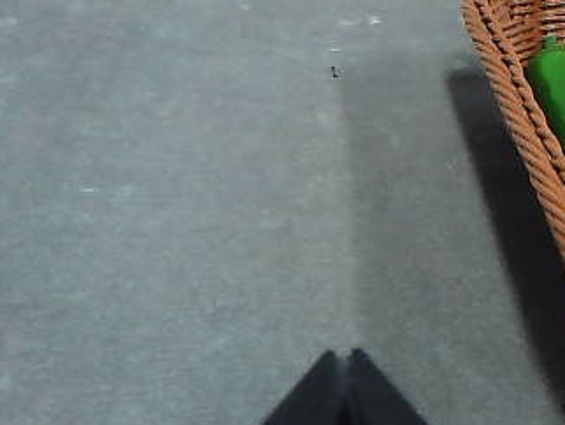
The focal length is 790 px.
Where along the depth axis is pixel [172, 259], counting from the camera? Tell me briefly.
Maybe 33.8 cm.
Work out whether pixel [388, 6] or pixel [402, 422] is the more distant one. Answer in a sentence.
Pixel [388, 6] is the more distant one.
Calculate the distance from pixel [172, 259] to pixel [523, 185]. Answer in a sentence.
I get 16.9 cm.
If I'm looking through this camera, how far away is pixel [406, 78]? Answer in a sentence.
The camera is 47.2 cm from pixel [406, 78].
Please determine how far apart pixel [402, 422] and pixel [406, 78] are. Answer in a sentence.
It comes to 39.5 cm.
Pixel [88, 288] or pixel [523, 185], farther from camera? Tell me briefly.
Probably pixel [523, 185].
